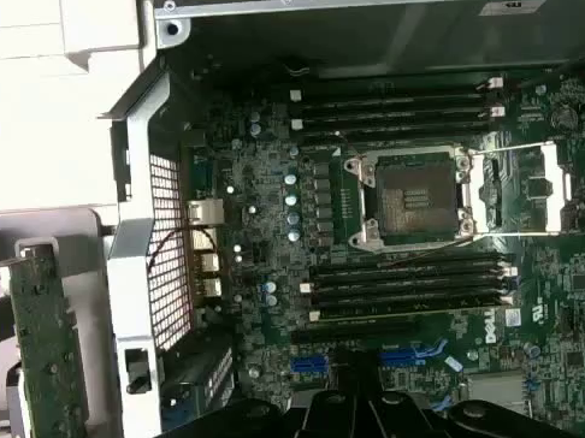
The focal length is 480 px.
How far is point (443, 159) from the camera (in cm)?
34.8
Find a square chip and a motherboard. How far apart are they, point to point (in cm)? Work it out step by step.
Square chip: pixel (415, 188), depth ≈ 34.8 cm
Motherboard: pixel (413, 220), depth ≈ 34.8 cm
Gap across the image ≈ 2.4 cm
Depth gap = 34.8 - 34.8 = 0.0 cm
Distance = √(gap across the image² + depth gap²) = √(2.4² + 0.0²) = 2.4 cm
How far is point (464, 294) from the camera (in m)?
0.35
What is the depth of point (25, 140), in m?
0.36
